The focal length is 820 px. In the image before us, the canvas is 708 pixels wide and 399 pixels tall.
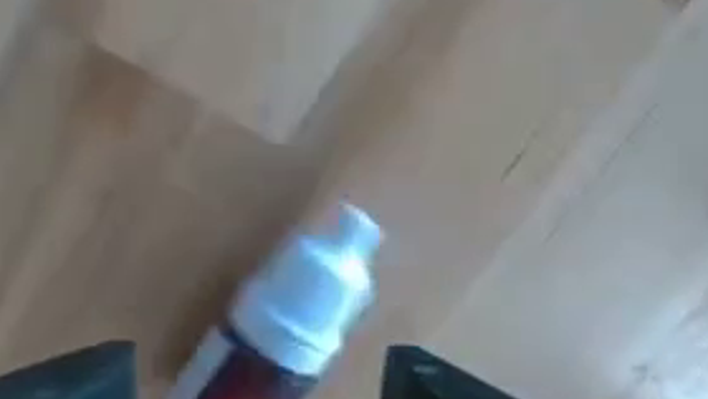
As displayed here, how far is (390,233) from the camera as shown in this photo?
0.14m

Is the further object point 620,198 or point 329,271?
point 620,198

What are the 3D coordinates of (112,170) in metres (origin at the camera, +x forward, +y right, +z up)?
(0.120, -0.037, 0.005)

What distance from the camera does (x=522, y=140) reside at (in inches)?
5.57

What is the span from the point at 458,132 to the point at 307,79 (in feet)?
0.09

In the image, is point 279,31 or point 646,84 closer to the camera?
point 279,31

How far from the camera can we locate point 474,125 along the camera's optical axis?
5.41 inches

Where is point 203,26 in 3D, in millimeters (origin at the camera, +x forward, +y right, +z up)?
(117, -22, 25)

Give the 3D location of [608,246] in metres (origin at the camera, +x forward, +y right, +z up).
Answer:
(0.156, 0.044, -0.009)

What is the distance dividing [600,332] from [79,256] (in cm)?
9.8

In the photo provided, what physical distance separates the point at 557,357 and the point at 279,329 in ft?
0.20

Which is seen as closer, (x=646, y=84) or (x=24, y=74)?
(x=24, y=74)

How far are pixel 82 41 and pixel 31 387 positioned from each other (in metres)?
0.05

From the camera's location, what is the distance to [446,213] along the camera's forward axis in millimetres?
142

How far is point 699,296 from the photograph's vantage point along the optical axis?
0.551ft

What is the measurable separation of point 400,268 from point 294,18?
48 mm

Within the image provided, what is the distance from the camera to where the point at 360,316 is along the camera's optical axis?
0.15 metres

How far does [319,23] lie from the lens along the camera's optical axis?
0.12m

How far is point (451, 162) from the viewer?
13.9 centimetres

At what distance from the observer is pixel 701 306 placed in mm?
169

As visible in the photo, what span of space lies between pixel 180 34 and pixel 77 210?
31 mm
